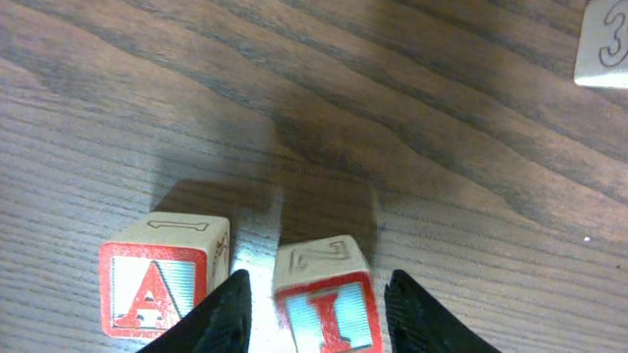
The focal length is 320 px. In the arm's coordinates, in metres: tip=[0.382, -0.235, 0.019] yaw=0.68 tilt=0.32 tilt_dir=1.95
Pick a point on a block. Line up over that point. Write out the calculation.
Block: at (164, 259)
Going straight down, the gripper lands at: (313, 289)
Error right in the image ≈ -0.041 m
Error up in the image ≈ 0.013 m
Image right, in the arm's axes = (cos(yaw), sin(yaw)) = (cos(0.68), sin(0.68)) = (0.778, 0.629)
Image up, in the arm's axes = (-sin(yaw), cos(yaw)) = (-0.629, 0.778)
Move = error right * image right + error up * image up = -0.041 * (0.778, 0.629) + 0.013 * (-0.629, 0.778) = (-0.040, -0.016) m
New position = tip + move = (0.382, -0.235) + (-0.040, -0.016) = (0.342, -0.251) m
Length of the move = sqrt((-0.040)^2 + (-0.016)^2) = 0.043 m
Already lined up (within 0.02 m)? 0.043 >= 0.02, so no
